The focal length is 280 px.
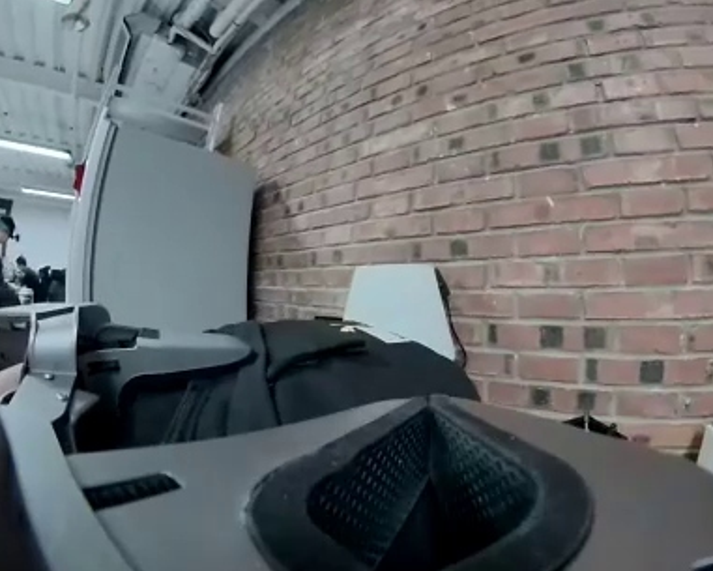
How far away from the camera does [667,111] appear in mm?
245

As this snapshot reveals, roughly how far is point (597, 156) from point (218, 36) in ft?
6.962

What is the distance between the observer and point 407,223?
641 mm

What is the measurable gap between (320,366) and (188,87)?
270.1 cm

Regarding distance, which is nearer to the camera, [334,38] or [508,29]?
[508,29]

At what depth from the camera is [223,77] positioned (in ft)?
5.858

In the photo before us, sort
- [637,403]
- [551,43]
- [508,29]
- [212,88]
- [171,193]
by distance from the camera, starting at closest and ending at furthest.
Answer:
[637,403], [551,43], [508,29], [171,193], [212,88]

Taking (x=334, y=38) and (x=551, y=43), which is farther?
(x=334, y=38)

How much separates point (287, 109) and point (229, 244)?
585 millimetres

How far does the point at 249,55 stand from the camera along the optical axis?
1.479m

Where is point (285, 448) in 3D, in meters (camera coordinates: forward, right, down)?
(0.078, -0.022, 0.046)

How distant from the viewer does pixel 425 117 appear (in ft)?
1.982

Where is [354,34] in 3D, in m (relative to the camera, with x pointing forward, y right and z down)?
(0.806, -0.057, -0.884)

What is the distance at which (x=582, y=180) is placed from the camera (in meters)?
0.373

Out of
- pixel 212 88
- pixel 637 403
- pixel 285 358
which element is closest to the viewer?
pixel 285 358

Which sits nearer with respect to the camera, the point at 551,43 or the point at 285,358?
the point at 285,358

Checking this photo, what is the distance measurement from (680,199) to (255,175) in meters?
1.225

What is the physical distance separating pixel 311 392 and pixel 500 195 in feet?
1.656

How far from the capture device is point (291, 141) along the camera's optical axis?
1.007 metres

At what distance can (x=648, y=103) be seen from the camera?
10.53 inches

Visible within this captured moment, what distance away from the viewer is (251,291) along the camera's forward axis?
1161mm

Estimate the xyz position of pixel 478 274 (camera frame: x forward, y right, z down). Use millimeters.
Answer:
(521, 238, -20)

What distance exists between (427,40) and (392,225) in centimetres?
53.8
